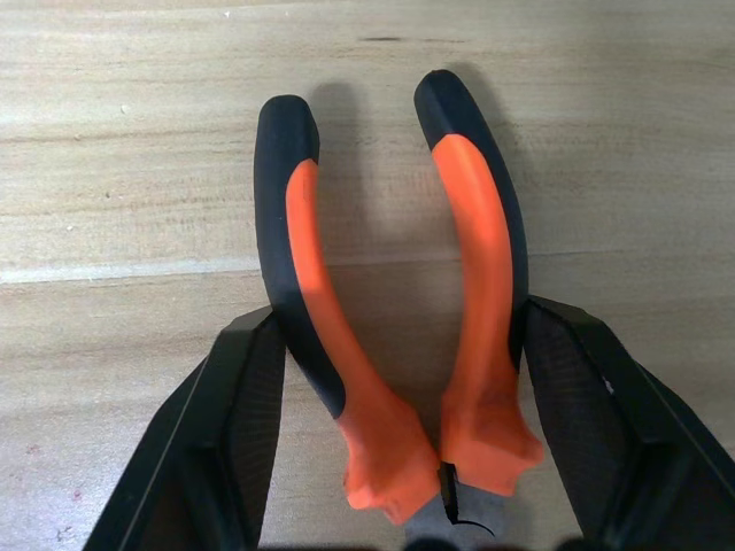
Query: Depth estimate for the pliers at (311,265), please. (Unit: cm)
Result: approx. 9.2 cm
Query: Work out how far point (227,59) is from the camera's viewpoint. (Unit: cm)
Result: approx. 11.9 cm
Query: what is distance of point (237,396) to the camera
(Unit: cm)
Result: approx. 6.8 cm
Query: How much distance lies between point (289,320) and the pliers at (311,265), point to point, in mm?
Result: approx. 12 mm
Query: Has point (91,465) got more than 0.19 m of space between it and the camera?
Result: no
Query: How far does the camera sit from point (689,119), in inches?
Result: approx. 4.9 in
